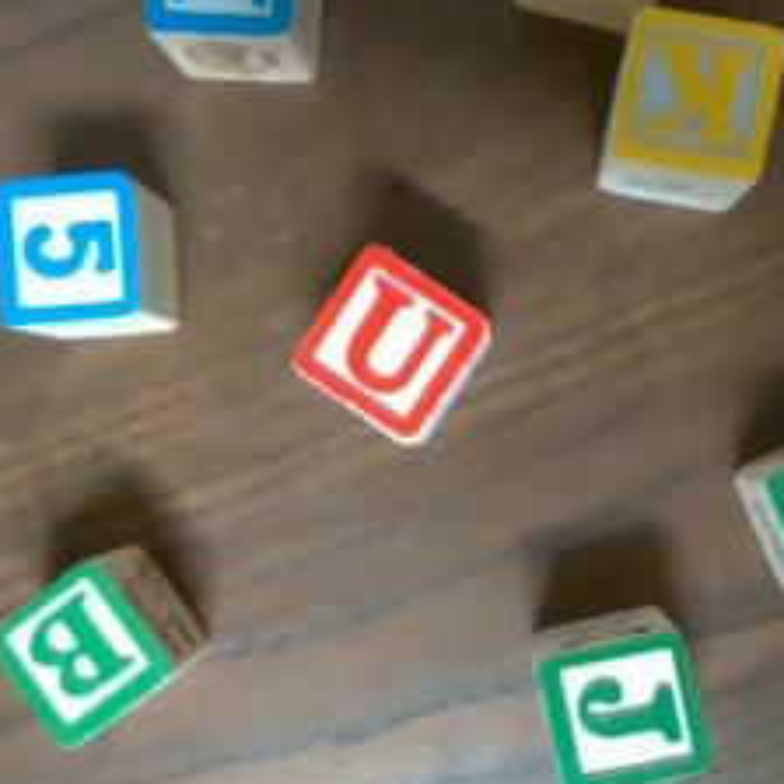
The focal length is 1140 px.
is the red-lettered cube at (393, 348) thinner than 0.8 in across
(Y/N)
N
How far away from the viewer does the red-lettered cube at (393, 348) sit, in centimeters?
23 cm
